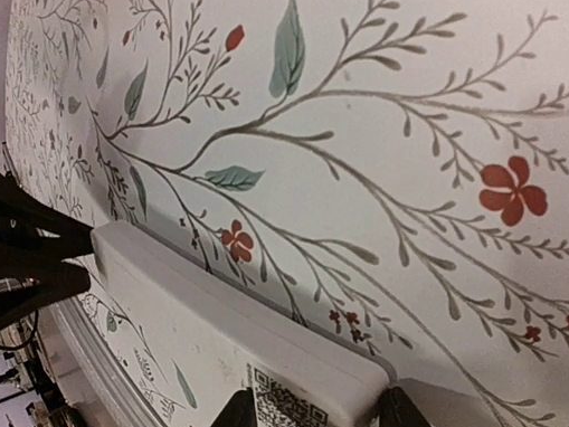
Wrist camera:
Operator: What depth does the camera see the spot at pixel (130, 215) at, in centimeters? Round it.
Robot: It's roughly 19 cm from the lens.
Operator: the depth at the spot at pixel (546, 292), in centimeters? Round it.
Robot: Around 6 cm.
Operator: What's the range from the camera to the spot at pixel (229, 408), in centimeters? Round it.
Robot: About 8 cm from the camera.
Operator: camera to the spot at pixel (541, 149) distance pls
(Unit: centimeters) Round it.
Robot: 6 cm.
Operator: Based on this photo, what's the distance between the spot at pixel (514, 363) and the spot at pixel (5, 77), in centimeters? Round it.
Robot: roughly 70 cm
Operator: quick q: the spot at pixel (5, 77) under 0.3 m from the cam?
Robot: No.
